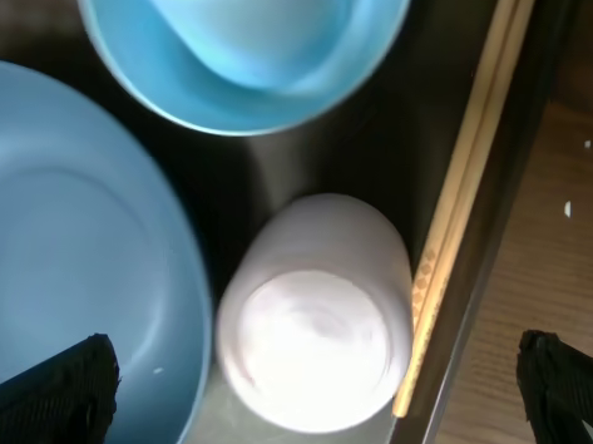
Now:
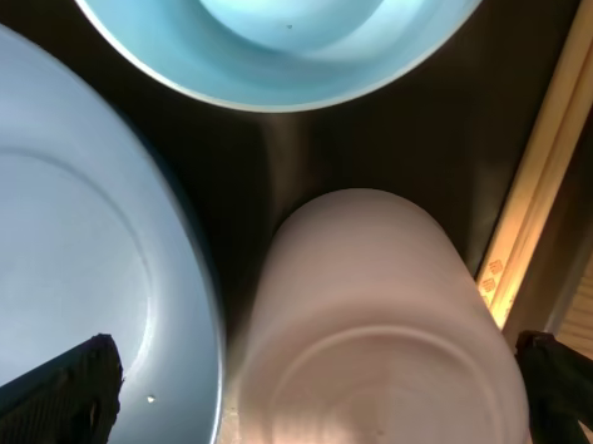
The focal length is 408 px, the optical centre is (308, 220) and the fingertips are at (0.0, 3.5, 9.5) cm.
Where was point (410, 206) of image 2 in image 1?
[363, 204]
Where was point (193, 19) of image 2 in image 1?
[192, 69]
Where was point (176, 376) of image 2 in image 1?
[173, 358]
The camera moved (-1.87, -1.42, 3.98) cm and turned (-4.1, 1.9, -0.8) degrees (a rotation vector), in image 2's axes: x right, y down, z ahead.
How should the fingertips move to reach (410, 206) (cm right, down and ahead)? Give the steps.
Same point in image 1: (363, 204)
Lens distortion: small
Corrected for the turn = (363, 204) rotated by (4.1, -1.9, 0.8) degrees = (350, 175)
Shift in x = 350 − 410 = -60 px
Pixels from centre = 350 − 308 = 42 px
Depth = (focal length × move right − pixels from centre × move ahead) ÷ shift = (408 × (-1.87) − 42 × 3.98) ÷ (-60) = (-762.96 − 167.16) ÷ (-60) = -930.12 ÷ (-60) = 15.5 cm
Right of the camera = (x − centre x) × depth ÷ focal length = (410 − 308) × 15.5 ÷ 408 = 3.9 cm
Down from the camera = (y − centre y) × depth ÷ focal length = (206 − 220) × 15.5 ÷ 408 = -0.5 cm
From the fingertips = (right, down, depth) − fingertips = (3.9, -0.5, 15.5) − (0.0, 3.5, 9.5) = (3.9, -4.0, 6.0) cm
Would the fingertips close on that exact spot? no
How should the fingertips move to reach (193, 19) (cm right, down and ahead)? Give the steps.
Same point in image 1: (192, 69)
Lens distortion: small
Corrected for the turn = (192, 69) rotated by (4.1, -1.9, 0.8) degrees = (176, 31)
Shift in x = 176 − 193 = -17 px
Pixels from centre = 176 − 308 = -132 px
Depth = (focal length × move right − pixels from centre × move ahead) ÷ shift = (408 × (-1.87) − (-132) × 3.98) ÷ (-17) = (-762.96 − (-525.36)) ÷ (-17) = -237.6 ÷ (-17) = 14.0 cm
Right of the camera = (x − centre x) × depth ÷ focal length = (193 − 308) × 14.0 ÷ 408 = -3.9 cm
Down from the camera = (y − centre y) × depth ÷ focal length = (19 − 220) × 14.0 ÷ 408 = -6.9 cm
From the fingertips = (right, down, depth) − fingertips = (-3.9, -6.9, 14.0) − (0.0, 3.5, 9.5) = (-3.9, -10.4, 4.5) cm
Would the fingertips close on that exact spot? no
